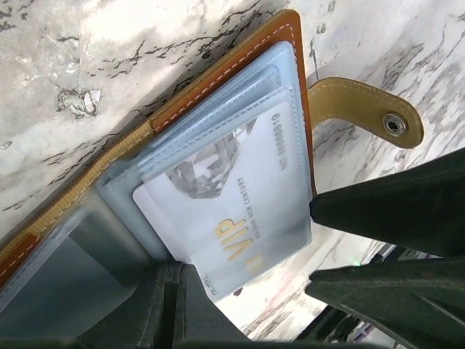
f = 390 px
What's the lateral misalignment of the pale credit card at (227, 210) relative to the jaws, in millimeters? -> right 19 millimeters
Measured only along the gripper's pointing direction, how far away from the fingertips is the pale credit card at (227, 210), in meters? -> 0.010 meters
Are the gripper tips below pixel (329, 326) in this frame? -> no
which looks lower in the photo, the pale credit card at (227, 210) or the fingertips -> the fingertips
